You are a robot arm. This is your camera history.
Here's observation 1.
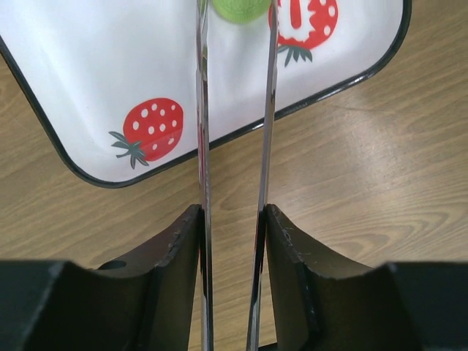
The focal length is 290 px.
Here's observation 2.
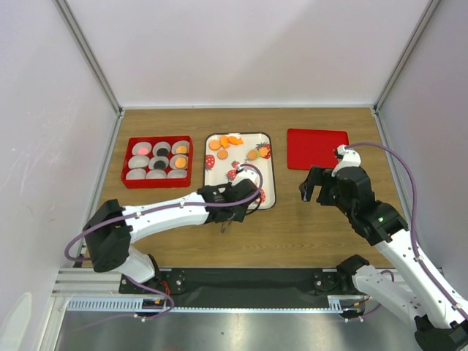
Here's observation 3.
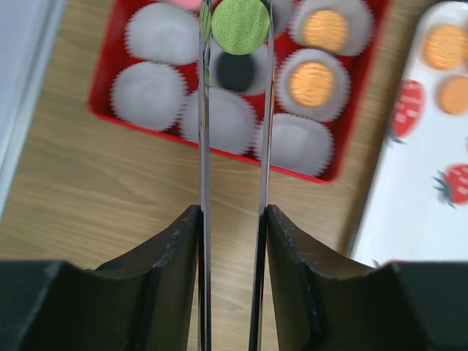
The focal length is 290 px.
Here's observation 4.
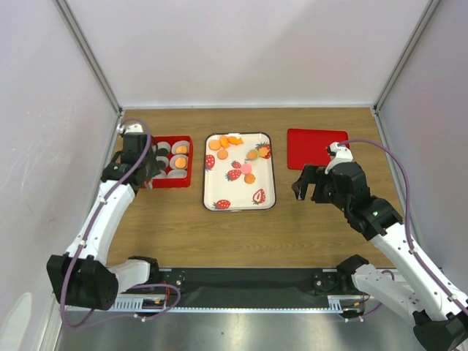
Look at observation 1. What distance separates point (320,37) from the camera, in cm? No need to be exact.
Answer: Around 19 cm.
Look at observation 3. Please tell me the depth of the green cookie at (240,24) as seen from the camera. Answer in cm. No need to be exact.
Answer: The camera is 13 cm from the green cookie at (240,24).
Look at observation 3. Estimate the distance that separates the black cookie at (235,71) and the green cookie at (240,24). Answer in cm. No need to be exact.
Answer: It's about 19 cm.
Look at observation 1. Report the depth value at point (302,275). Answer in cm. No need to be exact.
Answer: 7 cm, roughly.
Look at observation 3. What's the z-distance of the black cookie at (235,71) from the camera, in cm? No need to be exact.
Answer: Depth: 31 cm.
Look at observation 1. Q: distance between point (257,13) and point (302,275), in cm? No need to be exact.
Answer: I'd say 19 cm.
